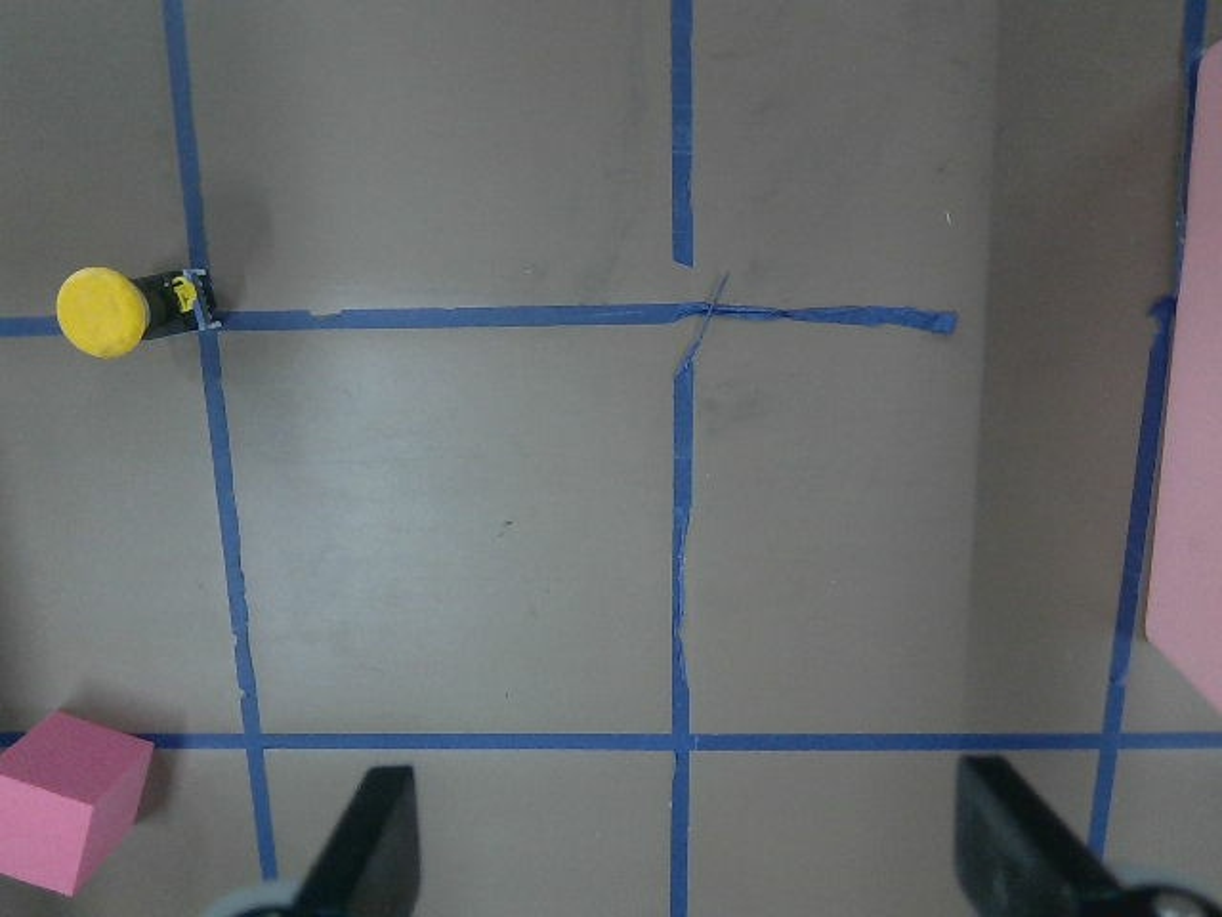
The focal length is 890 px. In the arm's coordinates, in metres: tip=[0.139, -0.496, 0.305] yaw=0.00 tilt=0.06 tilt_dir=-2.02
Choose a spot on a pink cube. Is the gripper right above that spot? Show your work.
Pink cube: at (73, 774)
Going straight down, the gripper lands at: (658, 477)
Error right in the picture ≈ -0.310 m
Error up in the picture ≈ -0.146 m
Picture right, in the arm's axes = (cos(yaw), sin(yaw)) = (cos(0.00), sin(0.00)) = (1.000, 0.000)
Picture up, in the arm's axes = (-sin(yaw), cos(yaw)) = (0.000, 1.000)
Move = error right × picture right + error up × picture up = -0.310 × (1.000, 0.000) + (-0.146) × (0.000, 1.000) = (-0.310, -0.146) m
Goal = tip + move = (0.139, -0.496) + (-0.310, -0.146) = (-0.171, -0.642) m
Distance to move = √((-0.310)² + (-0.146)²) = 0.343 m
Lined up (within 0.02 m)? 0.343 ≥ 0.02, so no
